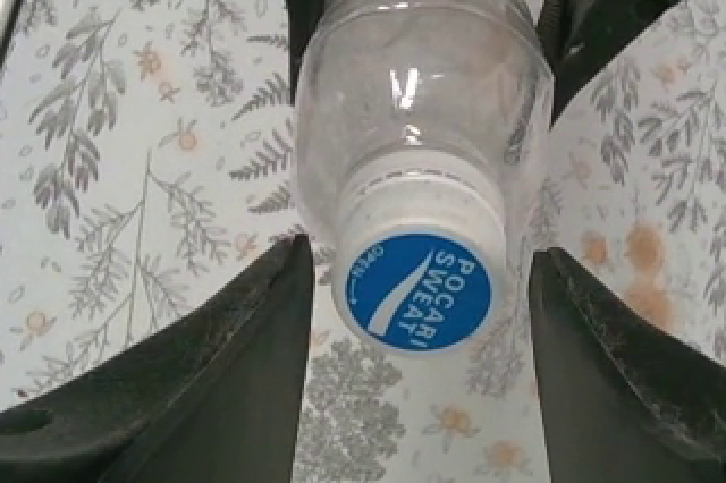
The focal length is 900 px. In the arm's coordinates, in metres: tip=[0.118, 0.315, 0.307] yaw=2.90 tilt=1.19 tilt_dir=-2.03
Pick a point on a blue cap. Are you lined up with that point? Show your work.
Blue cap: at (420, 286)
Going straight down, the gripper lands at: (418, 265)
Gap right in the picture: about 0.000 m
Gap up in the picture: about -0.004 m
Picture right, in the arm's axes = (cos(yaw), sin(yaw)) = (cos(2.90), sin(2.90)) = (-0.971, 0.239)
Picture up, in the arm's axes = (-sin(yaw), cos(yaw)) = (-0.239, -0.971)
Move = gap right * picture right + gap up * picture up = 0.000 * (-0.971, 0.239) + (-0.004) * (-0.239, -0.971) = (0.001, 0.004) m
New position = tip + move = (0.118, 0.315) + (0.001, 0.004) = (0.119, 0.319) m
Distance to move = sqrt(0.001^2 + 0.004^2) = 0.004 m
Lined up (within 0.02 m)? 0.004 < 0.02, so yes
